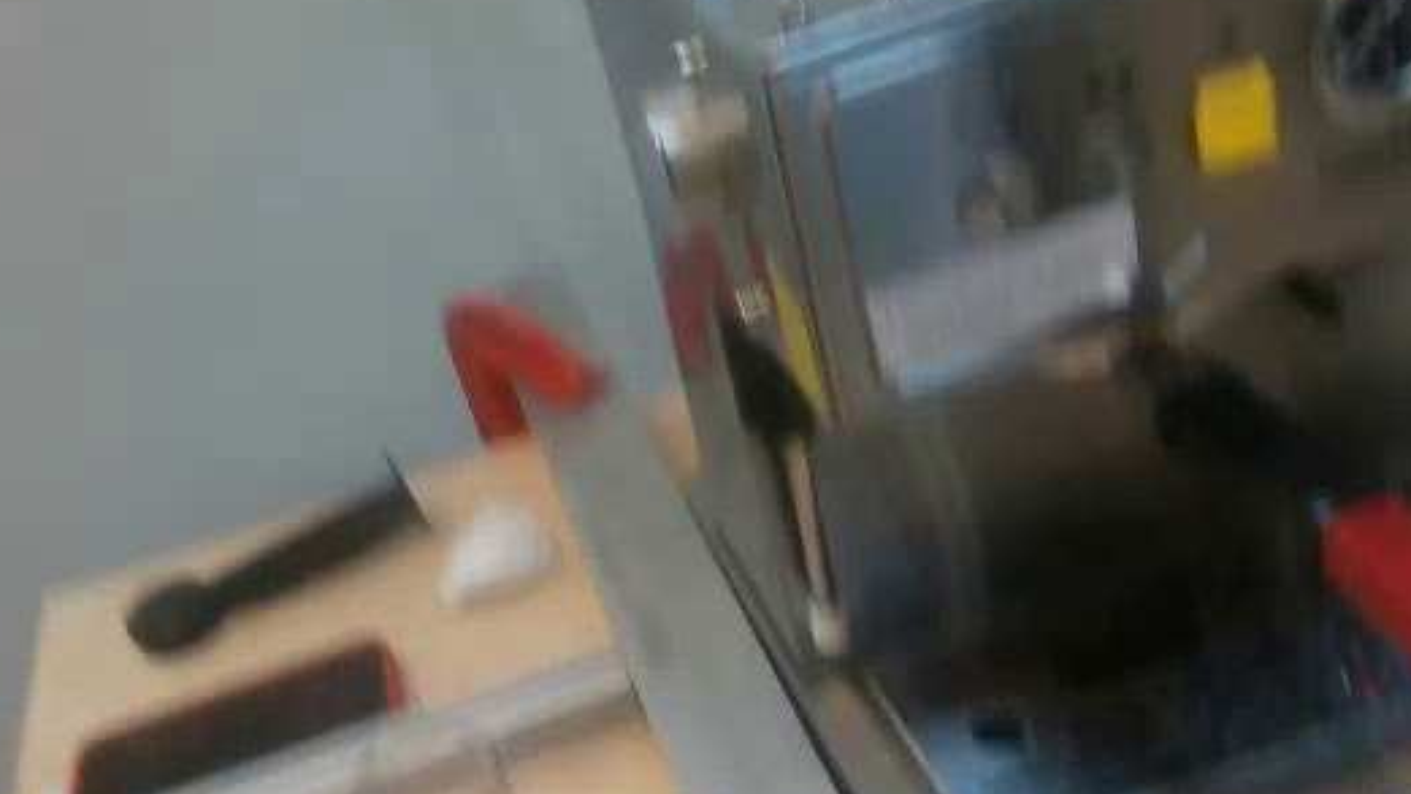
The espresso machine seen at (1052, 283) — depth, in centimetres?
40.6 centimetres from the camera.
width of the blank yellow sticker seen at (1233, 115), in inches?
Approximately 0.9 inches.
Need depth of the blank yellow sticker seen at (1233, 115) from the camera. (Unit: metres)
0.391 metres or so.
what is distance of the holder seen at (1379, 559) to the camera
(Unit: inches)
14.8 inches from the camera.
